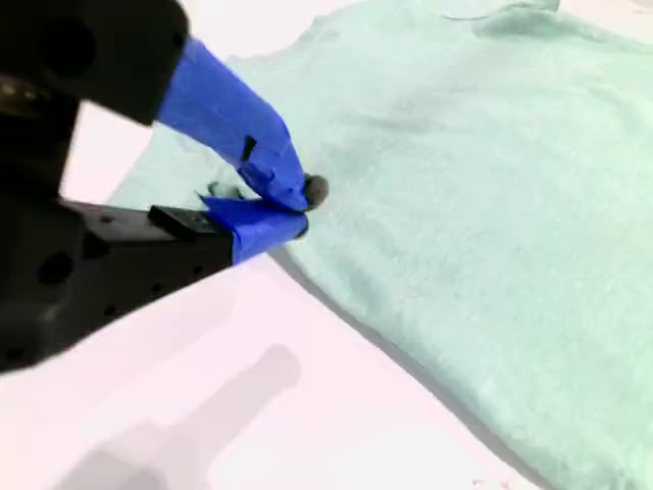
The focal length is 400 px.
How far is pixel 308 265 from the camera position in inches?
5.46

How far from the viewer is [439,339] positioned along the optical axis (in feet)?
0.385

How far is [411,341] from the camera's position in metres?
0.119

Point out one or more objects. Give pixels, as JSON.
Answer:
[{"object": "t-shirt", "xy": [480, 205]}]

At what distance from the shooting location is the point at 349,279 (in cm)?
13.3

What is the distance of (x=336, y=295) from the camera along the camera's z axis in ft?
0.431

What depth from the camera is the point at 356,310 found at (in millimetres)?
127
